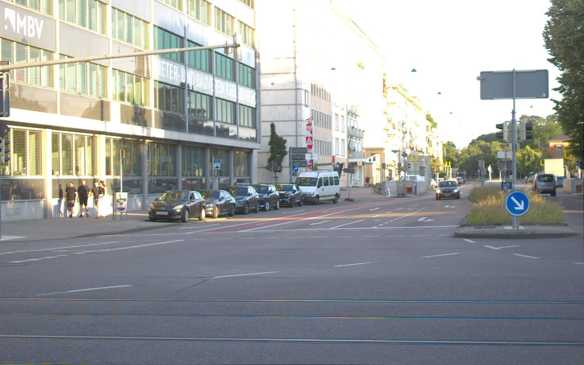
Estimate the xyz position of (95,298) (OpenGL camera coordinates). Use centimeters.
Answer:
(-248, -151, -1330)

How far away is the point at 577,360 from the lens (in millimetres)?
8328

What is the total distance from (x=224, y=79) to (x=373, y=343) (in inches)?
2620

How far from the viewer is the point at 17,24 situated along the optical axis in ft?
144

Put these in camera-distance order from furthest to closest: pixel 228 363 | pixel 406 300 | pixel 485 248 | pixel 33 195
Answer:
pixel 33 195 → pixel 485 248 → pixel 406 300 → pixel 228 363

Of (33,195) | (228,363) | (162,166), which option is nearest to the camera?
(228,363)

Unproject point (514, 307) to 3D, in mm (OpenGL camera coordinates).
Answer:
(2538, -1444, -11775)

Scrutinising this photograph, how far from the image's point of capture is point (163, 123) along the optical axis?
6192 cm

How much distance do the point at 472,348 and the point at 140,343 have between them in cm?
300

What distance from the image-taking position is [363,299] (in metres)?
12.8

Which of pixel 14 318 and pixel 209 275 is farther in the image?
pixel 209 275

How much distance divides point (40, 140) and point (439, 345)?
4008 centimetres

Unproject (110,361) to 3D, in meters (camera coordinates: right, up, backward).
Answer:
(-1.48, -1.50, -8.62)

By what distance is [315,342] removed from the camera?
31.5 feet

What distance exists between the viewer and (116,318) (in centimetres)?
1131

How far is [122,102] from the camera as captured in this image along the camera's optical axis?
5538cm

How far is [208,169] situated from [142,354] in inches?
2548

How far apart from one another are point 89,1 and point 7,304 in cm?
4074

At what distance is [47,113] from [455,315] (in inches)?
1465

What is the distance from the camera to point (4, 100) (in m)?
33.5

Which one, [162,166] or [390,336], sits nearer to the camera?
[390,336]

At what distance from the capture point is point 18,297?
44.5 feet

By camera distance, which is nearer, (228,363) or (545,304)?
(228,363)
